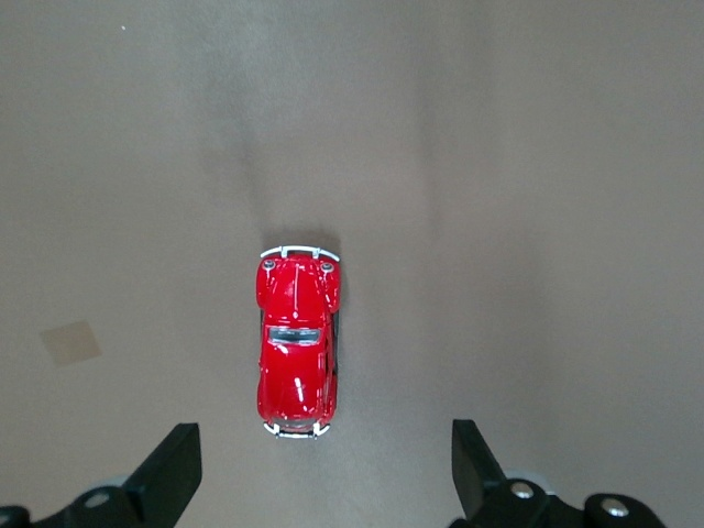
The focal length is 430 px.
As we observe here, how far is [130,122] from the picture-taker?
0.223m

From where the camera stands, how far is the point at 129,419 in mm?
261

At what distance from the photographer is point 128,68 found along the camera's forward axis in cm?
21.8

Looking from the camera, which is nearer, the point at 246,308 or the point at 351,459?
the point at 246,308

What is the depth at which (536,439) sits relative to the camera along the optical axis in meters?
0.274

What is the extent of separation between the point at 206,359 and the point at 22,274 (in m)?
0.112

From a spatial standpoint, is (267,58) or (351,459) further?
(351,459)

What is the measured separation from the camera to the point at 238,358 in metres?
0.255

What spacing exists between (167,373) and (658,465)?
1.061 ft

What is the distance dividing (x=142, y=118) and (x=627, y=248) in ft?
0.923

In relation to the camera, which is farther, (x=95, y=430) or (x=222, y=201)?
(x=95, y=430)

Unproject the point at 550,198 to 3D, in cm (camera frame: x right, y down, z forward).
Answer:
(11.0, -4.0, 24.0)

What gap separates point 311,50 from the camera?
219 mm

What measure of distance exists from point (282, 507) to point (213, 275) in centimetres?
16.1

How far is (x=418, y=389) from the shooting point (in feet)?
0.865

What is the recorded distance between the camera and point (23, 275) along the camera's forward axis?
0.239m

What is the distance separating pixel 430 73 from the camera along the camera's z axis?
0.733 feet

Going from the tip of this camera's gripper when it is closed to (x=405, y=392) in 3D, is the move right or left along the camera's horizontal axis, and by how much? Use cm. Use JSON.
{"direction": "right", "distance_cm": 4.1}

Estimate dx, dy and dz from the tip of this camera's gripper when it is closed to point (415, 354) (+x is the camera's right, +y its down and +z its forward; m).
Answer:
(0.047, -0.010, 0.094)

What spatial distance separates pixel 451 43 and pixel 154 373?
0.251 meters

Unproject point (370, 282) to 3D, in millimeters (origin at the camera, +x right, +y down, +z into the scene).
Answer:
(9, 8, 248)

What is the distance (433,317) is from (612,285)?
0.108 m

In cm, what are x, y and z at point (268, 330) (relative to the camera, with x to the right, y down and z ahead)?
(-4.4, 3.2, 21.9)

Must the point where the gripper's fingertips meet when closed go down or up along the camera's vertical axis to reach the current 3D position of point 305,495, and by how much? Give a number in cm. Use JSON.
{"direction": "down", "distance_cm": 8.6}

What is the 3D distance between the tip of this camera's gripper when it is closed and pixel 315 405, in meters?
0.064
